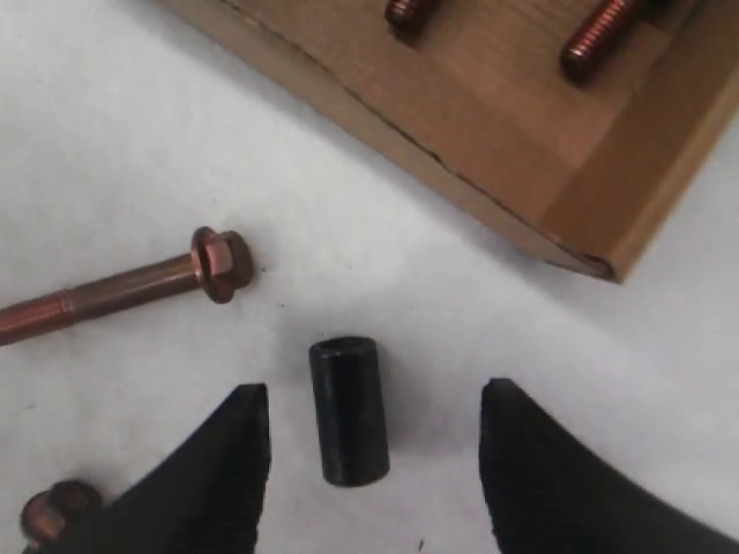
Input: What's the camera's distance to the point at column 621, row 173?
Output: The point at column 621, row 173 sits about 119 millimetres away.
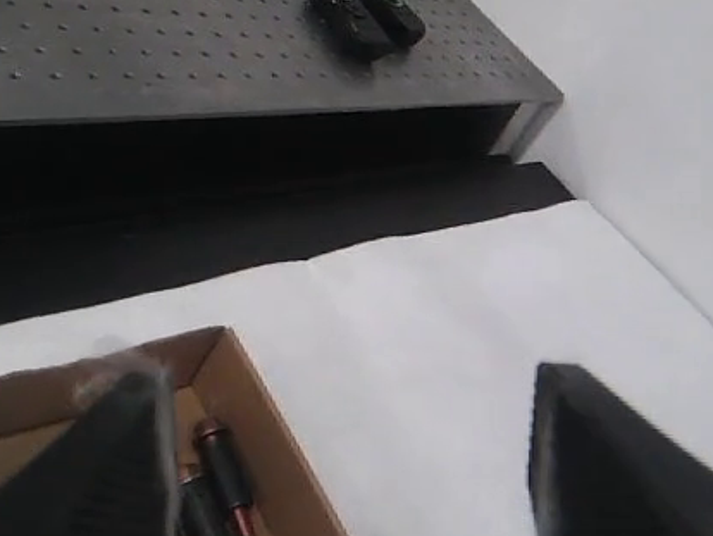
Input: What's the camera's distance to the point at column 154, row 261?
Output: The point at column 154, row 261 sits about 524 millimetres away.
